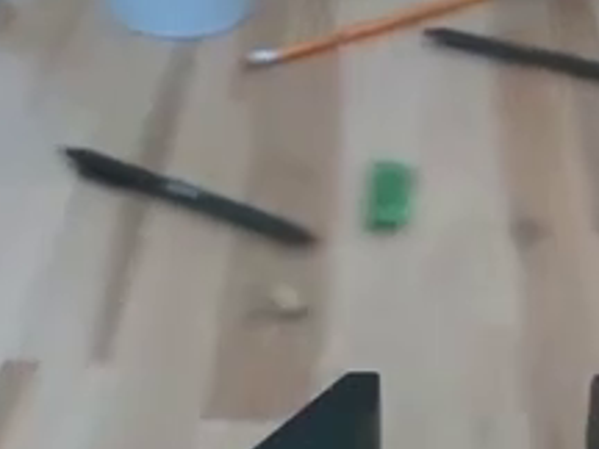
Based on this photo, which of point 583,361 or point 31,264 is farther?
point 31,264

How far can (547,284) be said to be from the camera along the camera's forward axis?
1.365 ft

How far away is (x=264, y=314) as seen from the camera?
407mm

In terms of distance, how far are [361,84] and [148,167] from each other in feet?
0.444

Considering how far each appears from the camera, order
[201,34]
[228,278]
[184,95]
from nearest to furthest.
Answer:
1. [228,278]
2. [184,95]
3. [201,34]

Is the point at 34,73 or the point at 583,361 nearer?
the point at 583,361

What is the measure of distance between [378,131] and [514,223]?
0.317 ft

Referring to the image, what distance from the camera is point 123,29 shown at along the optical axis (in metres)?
0.572

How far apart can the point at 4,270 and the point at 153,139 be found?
0.361 ft

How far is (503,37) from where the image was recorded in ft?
1.855

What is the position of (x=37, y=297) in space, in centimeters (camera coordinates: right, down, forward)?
(-11.5, 3.3, 41.7)

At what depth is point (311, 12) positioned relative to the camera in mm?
584

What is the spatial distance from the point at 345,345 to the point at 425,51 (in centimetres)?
23.2

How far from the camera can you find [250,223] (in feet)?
1.452

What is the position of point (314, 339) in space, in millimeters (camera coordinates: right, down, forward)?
(8, 51, 397)

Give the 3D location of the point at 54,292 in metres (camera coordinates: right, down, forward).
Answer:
(-0.109, 0.031, 0.420)

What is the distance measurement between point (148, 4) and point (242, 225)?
7.13 inches

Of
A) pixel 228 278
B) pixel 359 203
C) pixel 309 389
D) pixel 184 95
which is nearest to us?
pixel 309 389

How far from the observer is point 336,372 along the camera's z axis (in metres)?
0.383

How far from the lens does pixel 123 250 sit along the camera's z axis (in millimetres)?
437

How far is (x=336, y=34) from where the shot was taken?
1.834 feet

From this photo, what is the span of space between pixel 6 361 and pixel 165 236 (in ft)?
0.305

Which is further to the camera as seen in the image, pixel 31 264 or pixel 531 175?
pixel 531 175
